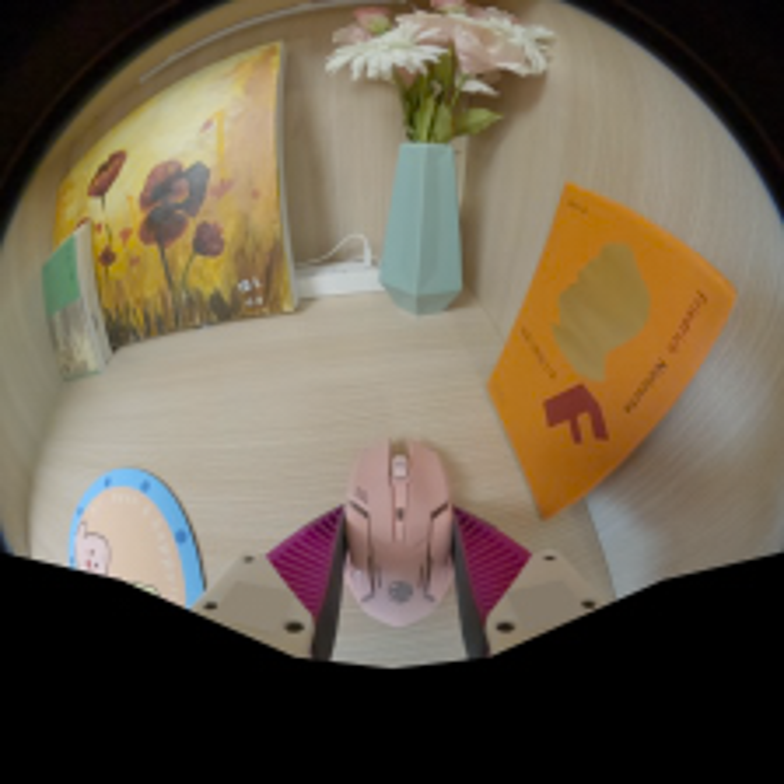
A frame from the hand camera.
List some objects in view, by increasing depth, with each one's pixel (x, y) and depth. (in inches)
- orange book: [617, 316]; 4.6 in
- light blue vase: [421, 267]; 11.5 in
- white power strip: [351, 274]; 14.7 in

